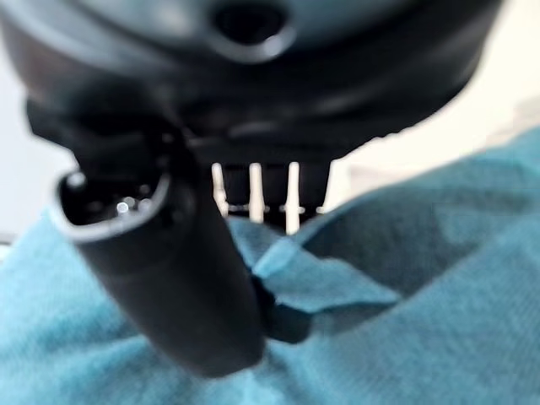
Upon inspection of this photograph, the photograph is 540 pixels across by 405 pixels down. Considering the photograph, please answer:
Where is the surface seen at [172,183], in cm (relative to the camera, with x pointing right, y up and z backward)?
(-2.5, 0.7, -6.5)

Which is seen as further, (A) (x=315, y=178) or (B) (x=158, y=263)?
(A) (x=315, y=178)

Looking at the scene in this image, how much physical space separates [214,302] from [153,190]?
0.041m

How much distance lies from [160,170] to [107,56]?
0.092ft

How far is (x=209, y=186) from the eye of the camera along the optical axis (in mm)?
76

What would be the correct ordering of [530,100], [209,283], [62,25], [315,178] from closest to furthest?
[62,25] → [209,283] → [315,178] → [530,100]

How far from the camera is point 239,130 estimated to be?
0.058 meters

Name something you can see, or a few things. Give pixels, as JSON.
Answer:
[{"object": "cloth", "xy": [406, 278]}]

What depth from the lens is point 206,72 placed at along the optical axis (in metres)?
0.046

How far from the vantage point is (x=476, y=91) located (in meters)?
0.321

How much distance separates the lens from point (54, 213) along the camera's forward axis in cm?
6.4

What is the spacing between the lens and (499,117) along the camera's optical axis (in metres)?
0.294

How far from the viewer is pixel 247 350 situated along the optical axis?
4.06 inches

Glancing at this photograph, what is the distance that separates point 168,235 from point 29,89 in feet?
0.133

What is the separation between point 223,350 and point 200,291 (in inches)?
1.34

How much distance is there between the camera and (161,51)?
1.69 inches

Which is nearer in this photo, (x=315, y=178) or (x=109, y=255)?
(x=109, y=255)

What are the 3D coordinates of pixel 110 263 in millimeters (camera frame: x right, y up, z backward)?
(-40, -13, -65)
